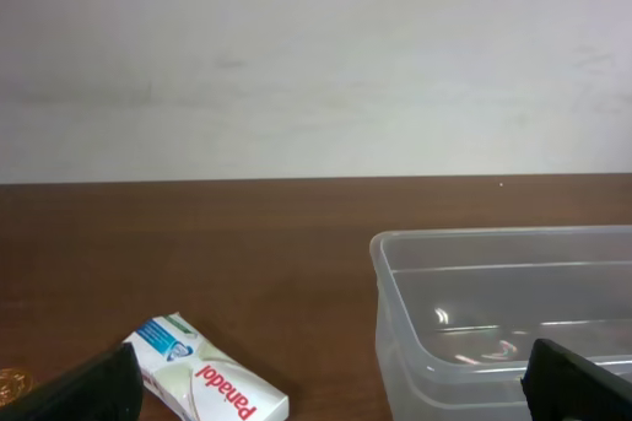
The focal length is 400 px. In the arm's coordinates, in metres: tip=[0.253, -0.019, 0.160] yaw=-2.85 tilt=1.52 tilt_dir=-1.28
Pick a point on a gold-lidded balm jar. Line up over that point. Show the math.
Gold-lidded balm jar: at (1, 386)
Spot straight below the gripper: below the image
Offset right in the image: about -0.182 m
Offset up in the image: about 0.082 m
Image right, in the arm's axes = (cos(yaw), sin(yaw)) = (cos(-2.85), sin(-2.85)) = (-0.958, -0.287)
Image up, in the arm's axes = (-sin(yaw), cos(yaw)) = (0.287, -0.958)
Move = offset right * image right + offset up * image up = -0.182 * (-0.958, -0.287) + 0.082 * (0.287, -0.958) = (0.198, -0.026) m
Target = tip + move = (0.253, -0.019) + (0.198, -0.026) = (0.451, -0.045) m
Distance to move = sqrt(0.198^2 + (-0.026)^2) = 0.200 m
Already lined up (within 0.02 m)? 0.200 >= 0.02, so no
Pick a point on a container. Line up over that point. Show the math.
Container: at (604, 289)
Spot straight below the gripper: below the image
Offset right in the image: about 0.240 m
Offset up in the image: about 0.208 m
Image right, in the arm's axes = (cos(yaw), sin(yaw)) = (cos(-2.85), sin(-2.85)) = (-0.958, -0.287)
Image up, in the arm's axes = (-sin(yaw), cos(yaw)) = (0.287, -0.958)
Move = offset right * image right + offset up * image up = 0.240 * (-0.958, -0.287) + 0.208 * (0.287, -0.958) = (-0.170, -0.268) m
Target = tip + move = (0.253, -0.019) + (-0.170, -0.268) = (0.083, -0.287) m
Distance to move = sqrt((-0.170)^2 + (-0.268)^2) = 0.317 m
Already lined up (within 0.02 m)? 0.317 >= 0.02, so no
